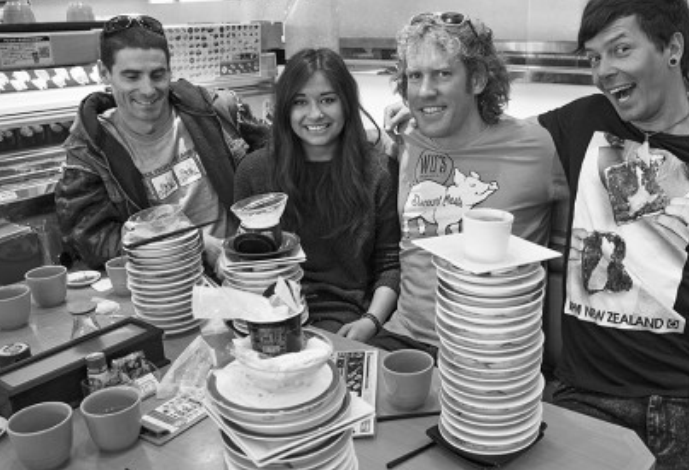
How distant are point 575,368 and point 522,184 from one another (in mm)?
519

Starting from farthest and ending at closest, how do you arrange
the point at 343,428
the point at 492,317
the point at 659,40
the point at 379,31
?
the point at 379,31, the point at 659,40, the point at 492,317, the point at 343,428

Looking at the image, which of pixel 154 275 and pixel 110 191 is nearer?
pixel 154 275

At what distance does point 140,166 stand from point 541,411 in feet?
5.61

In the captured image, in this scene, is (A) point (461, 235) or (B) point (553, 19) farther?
(B) point (553, 19)

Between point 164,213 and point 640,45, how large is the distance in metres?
1.29

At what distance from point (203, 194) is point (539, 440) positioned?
1689 mm

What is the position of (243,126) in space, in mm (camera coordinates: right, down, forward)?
(-394, -428, 2792)

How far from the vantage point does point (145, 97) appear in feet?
7.83

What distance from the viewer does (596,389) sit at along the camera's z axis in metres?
1.71

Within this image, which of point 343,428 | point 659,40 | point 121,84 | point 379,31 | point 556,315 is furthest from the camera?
point 379,31

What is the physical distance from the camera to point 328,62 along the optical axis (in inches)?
82.8

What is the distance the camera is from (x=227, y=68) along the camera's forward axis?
11.2 feet

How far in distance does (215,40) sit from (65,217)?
1352 millimetres

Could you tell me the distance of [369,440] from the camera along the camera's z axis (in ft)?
4.07

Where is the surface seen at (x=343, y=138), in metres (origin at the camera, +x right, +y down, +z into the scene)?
(0.00, -0.30, 2.15)

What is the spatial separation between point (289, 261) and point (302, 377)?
42cm

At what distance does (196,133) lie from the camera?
8.44 ft

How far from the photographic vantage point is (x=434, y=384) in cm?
141

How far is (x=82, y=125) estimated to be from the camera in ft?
7.67

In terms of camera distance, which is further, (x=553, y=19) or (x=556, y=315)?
(x=553, y=19)

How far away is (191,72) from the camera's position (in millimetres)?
3259

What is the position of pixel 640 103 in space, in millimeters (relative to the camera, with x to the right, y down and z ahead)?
(751, -336, 1685)
